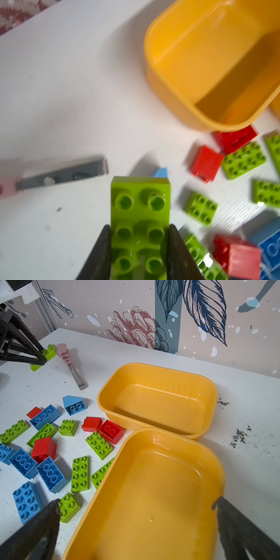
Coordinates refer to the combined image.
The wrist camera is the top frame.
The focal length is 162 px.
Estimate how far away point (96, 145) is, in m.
0.23
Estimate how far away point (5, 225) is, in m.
0.21
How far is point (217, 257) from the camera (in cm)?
20.4
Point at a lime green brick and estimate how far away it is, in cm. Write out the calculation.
Pixel: (140, 206)
Edges: (110, 231), (167, 231)
Apparent span = 167 - 110 = 57 px
Actual span ~ 2.9 cm
Depth = focal length * actual span / apparent span = 162 * 2.9 / 57 = 8.2 cm
